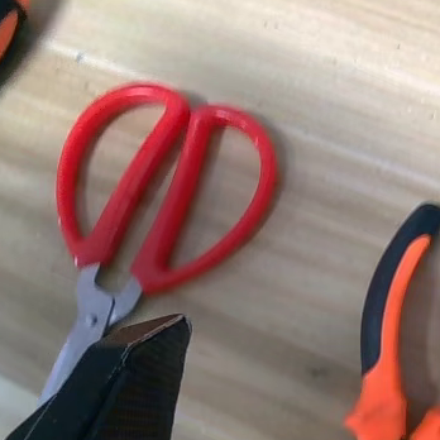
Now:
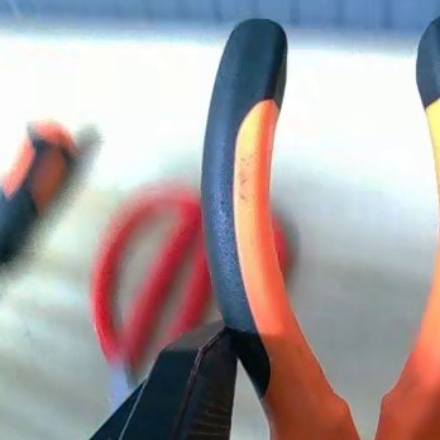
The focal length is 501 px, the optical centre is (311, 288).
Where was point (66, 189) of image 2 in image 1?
[21, 53]
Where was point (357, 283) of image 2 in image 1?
[346, 215]
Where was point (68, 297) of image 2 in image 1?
[24, 181]
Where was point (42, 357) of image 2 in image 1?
out of view
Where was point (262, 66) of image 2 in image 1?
moved
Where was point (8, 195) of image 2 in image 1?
out of view
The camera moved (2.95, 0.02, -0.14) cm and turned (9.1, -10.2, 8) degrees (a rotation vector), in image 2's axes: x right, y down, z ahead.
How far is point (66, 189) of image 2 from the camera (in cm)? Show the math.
Same point in image 1: (21, 53)
Lens distortion: small
Without the rotation = (21, 53) rotated by (-9.1, 10.2, -8) degrees = (121, 189)
Shift in x = 121 − 66 = 55 px
Pixels from centre = 121 − 311 = -190 px
Depth = (focal length × move right − pixels from centre × move ahead) ÷ shift = (501 × 2.95 − (-190) × (-0.14)) ÷ 55 = (1477.95 − 26.6) ÷ 55 = 1451.35 ÷ 55 = 26.4 cm
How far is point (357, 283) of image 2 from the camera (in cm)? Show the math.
Same point in image 1: (346, 215)
Lens distortion: small
Without the rotation = (346, 215) rotated by (-9.1, 10.2, -8) degrees = (431, 284)
Shift in x = 431 − 357 = 74 px
Pixels from centre = 431 − 311 = 120 px
Depth = (focal length × move right − pixels from centre × move ahead) ÷ shift = (501 × 2.95 − 120 × (-0.14)) ÷ 74 = (1477.95 − (-16.8)) ÷ 74 = 1494.75 ÷ 74 = 20.2 cm
